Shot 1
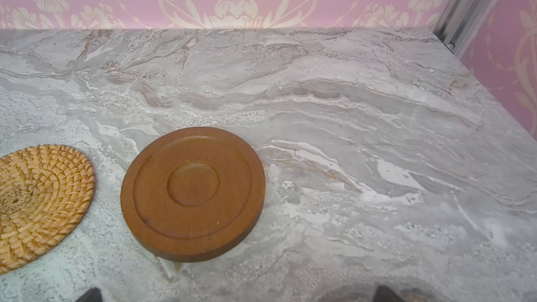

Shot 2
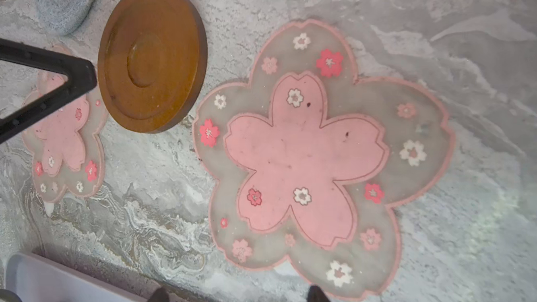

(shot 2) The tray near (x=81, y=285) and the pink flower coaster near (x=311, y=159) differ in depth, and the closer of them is the pink flower coaster.
